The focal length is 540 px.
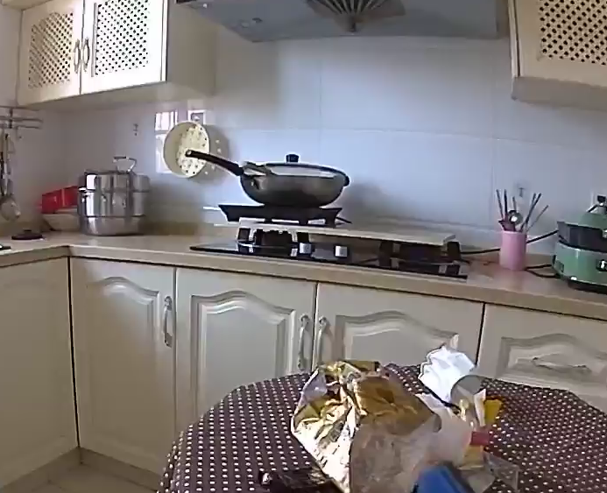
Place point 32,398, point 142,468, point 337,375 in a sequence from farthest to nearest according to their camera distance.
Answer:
point 142,468
point 32,398
point 337,375

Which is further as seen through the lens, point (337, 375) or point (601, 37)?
point (601, 37)

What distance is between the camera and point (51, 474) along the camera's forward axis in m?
1.53

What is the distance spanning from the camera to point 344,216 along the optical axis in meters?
1.85

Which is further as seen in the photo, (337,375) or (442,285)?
(442,285)

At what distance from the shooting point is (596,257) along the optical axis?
1.19 metres

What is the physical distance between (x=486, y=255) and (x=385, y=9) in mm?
812

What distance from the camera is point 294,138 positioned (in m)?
1.90

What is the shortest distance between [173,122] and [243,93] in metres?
0.32

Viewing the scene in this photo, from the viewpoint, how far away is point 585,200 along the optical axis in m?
1.57

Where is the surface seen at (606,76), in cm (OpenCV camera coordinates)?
(83.4, -47.8, 124.9)

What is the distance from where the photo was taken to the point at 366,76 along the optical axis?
179.7cm

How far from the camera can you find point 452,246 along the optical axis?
1490 millimetres

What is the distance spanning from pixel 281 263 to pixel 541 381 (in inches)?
27.23

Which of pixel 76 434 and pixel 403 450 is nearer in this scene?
pixel 403 450

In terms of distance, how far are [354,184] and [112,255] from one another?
83.1cm

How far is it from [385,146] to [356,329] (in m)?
0.75

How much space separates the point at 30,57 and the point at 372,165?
1.43 m

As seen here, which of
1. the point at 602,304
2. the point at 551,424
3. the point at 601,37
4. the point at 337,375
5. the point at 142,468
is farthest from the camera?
the point at 142,468

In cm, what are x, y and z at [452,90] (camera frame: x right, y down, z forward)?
(50.4, -52.0, 170.0)

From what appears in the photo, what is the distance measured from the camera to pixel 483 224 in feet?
5.54

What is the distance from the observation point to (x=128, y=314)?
152.8cm

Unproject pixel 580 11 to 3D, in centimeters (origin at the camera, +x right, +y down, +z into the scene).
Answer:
(78.5, -66.2, 125.4)
